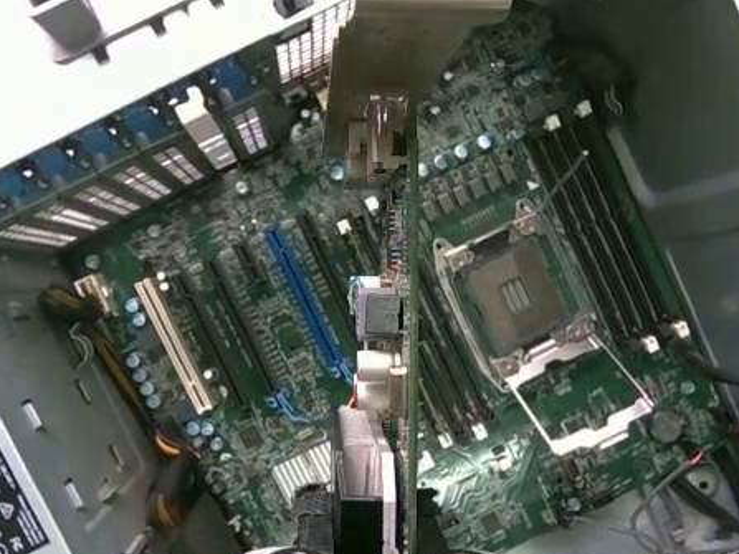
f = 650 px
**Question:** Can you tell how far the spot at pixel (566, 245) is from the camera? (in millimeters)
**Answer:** approx. 406 mm

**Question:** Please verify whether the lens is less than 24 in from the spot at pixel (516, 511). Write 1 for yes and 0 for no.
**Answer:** 1

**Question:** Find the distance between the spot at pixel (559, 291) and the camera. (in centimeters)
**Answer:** approx. 40.4 cm

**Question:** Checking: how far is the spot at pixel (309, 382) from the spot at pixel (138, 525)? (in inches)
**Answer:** approx. 5.1 in

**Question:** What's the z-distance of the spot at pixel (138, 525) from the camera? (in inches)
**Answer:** approx. 12.1 in

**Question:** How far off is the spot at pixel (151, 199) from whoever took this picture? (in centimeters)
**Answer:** approx. 36.8 cm

